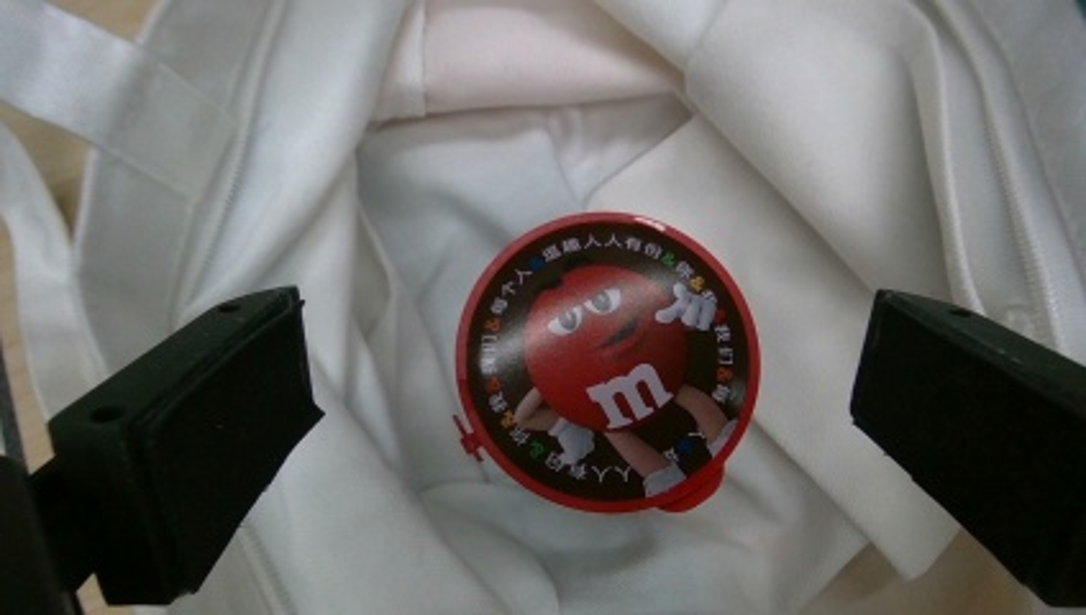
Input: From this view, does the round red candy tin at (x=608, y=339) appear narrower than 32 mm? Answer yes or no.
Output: no
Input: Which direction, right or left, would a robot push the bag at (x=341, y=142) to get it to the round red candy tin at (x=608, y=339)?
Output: right
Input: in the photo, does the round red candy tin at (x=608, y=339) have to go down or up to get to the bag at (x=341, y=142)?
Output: up
